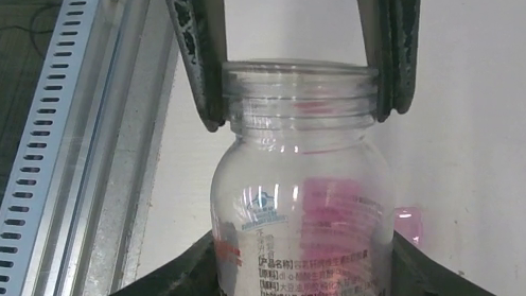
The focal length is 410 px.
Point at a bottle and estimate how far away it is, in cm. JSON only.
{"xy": [303, 202], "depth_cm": 9.4}
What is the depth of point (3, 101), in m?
1.209
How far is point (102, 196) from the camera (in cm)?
32.5
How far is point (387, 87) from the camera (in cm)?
9.9
